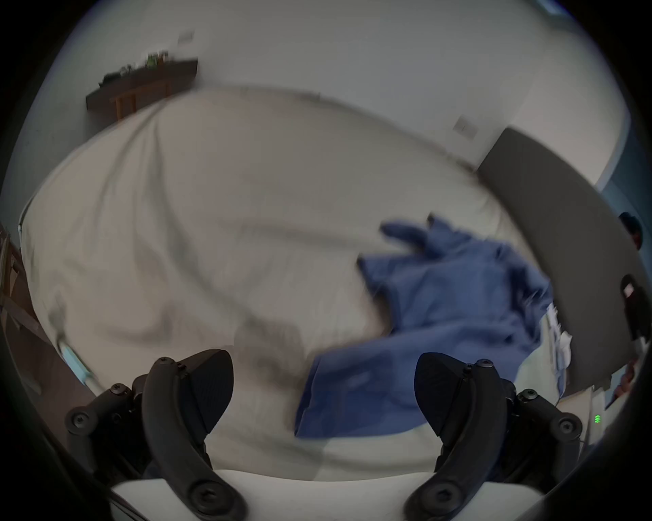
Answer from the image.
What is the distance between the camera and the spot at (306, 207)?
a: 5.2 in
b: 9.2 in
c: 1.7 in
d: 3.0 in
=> b
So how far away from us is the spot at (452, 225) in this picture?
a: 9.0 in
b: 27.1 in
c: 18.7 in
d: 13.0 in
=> d
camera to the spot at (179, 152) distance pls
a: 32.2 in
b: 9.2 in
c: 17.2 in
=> b
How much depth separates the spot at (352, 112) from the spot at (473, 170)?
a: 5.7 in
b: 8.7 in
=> b
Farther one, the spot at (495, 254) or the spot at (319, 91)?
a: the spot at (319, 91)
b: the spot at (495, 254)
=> a
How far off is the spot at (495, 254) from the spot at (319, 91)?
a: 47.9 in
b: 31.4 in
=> a
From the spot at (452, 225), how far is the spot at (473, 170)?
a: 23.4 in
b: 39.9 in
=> b
